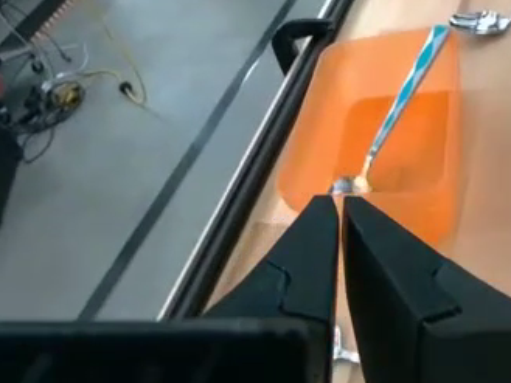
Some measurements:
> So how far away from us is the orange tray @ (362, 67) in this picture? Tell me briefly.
0.490 m from the camera.
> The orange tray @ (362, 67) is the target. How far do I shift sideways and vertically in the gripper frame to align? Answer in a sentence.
It's 0.056 m right and 0.056 m down.
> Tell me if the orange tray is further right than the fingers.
Yes.
